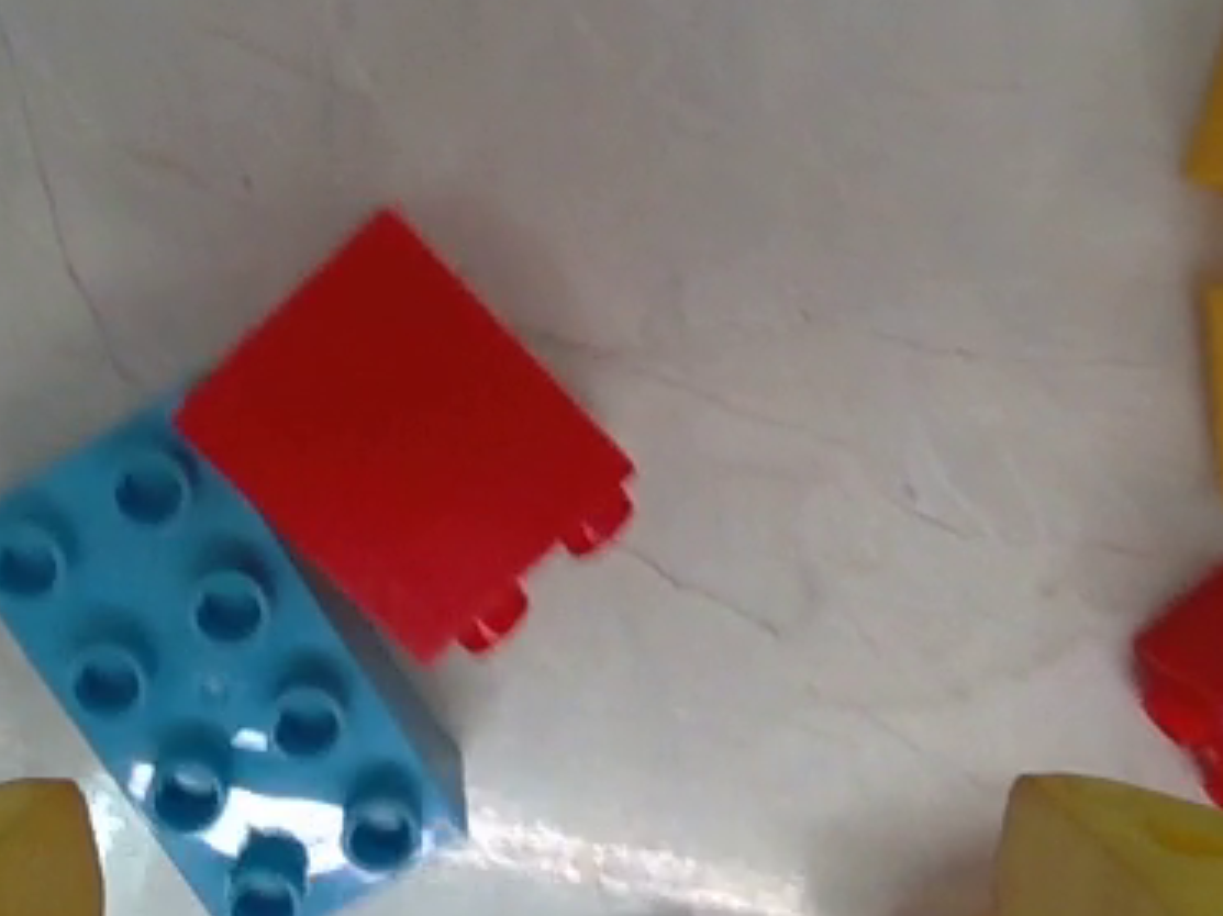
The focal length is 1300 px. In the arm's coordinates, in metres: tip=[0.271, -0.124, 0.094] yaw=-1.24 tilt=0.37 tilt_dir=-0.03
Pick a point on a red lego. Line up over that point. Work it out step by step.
Red lego: pixel (380, 420)
Going straight down, the gripper lands at: (484, 641)
Error right in the image: about -0.011 m
Error up in the image: about 0.025 m
Image right, in the arm's axes = (cos(yaw), sin(yaw)) = (cos(-1.24), sin(-1.24)) = (0.325, -0.946)
Image up, in the arm's axes = (-sin(yaw), cos(yaw)) = (0.946, 0.325)
Move = error right * image right + error up * image up = -0.011 * (0.325, -0.946) + 0.025 * (0.946, 0.325) = (0.020, 0.019) m
Target = tip + move = (0.271, -0.124) + (0.020, 0.019) = (0.291, -0.105) m
Distance to move = sqrt(0.020^2 + 0.019^2) = 0.028 m
Already lined up (within 0.02 m)? 0.028 >= 0.02, so no
